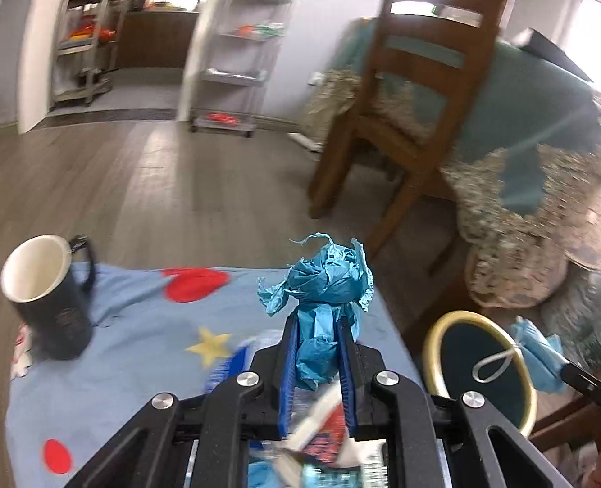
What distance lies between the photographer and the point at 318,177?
40.04 inches

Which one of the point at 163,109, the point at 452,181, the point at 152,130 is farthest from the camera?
the point at 163,109

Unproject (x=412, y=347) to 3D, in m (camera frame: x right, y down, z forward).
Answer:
(0.253, 0.234, 0.561)

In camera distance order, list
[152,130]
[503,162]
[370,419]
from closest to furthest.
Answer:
[370,419] < [503,162] < [152,130]

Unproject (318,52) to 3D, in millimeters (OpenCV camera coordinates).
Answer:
(87, -1125, 1343)

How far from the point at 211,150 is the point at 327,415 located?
120.8 cm

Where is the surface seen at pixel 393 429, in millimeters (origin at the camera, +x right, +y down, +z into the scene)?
(23, 47, 56)

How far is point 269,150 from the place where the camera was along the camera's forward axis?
1.349 meters

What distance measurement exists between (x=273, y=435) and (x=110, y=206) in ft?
3.011

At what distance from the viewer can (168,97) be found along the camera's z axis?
1.697m

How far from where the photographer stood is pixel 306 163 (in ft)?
4.419

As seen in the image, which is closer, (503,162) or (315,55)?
(503,162)

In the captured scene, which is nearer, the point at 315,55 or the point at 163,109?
the point at 315,55

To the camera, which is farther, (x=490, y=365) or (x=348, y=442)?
(x=490, y=365)

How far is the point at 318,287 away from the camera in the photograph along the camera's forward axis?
12.0 cm

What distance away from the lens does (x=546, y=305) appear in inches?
38.99

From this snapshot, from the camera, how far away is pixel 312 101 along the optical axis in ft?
2.894

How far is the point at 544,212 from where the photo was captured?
0.309 m

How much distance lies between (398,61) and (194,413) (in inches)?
30.66

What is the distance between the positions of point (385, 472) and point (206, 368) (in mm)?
218

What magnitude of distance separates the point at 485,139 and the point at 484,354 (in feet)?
1.385

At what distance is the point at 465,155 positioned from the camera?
47.9cm

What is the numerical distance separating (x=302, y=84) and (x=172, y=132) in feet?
2.647
